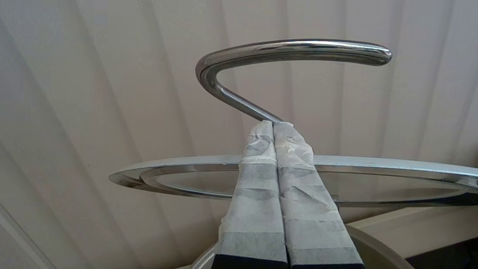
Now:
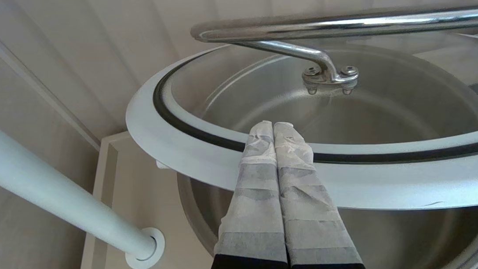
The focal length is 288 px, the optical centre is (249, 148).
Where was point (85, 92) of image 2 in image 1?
[74, 248]
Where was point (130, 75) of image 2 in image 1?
[121, 234]
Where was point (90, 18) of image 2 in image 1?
[92, 193]
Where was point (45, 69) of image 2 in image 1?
[40, 231]
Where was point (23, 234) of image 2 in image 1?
out of view
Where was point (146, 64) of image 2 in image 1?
[137, 225]
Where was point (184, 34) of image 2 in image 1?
[175, 203]
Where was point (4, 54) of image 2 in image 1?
[5, 222]
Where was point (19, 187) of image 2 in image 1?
out of view
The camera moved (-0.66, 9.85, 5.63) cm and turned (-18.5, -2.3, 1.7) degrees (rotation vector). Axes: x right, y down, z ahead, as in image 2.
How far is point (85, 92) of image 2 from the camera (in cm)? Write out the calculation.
In image 1: (74, 248)
Lens distortion: small
Corrected for the turn = (74, 248) rotated by (18.5, 2.3, -1.7) degrees = (100, 155)
Shift in y = 155 − 92 = 63 px
Pixels from centre = 155 − 148 = 7 px
Depth = (focal length × move down − pixels from centre × move ahead) ÷ shift = (288 × 9.85 − 7 × 5.63) ÷ 63 = (2836.8 − 39.41) ÷ 63 = 2797.39 ÷ 63 = 44.4 cm
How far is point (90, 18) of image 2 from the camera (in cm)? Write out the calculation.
In image 1: (92, 193)
Lens distortion: small
Corrected for the turn = (92, 193) rotated by (18.5, 2.3, -1.7) degrees = (107, 104)
Shift in y = 104 − 18 = 86 px
Pixels from centre = 104 − 148 = -44 px
Depth = (focal length × move down − pixels from centre × move ahead) ÷ shift = (288 × 9.85 − (-44) × 5.63) ÷ 86 = (2836.8 − (-247.72)) ÷ 86 = 3084.52 ÷ 86 = 35.9 cm
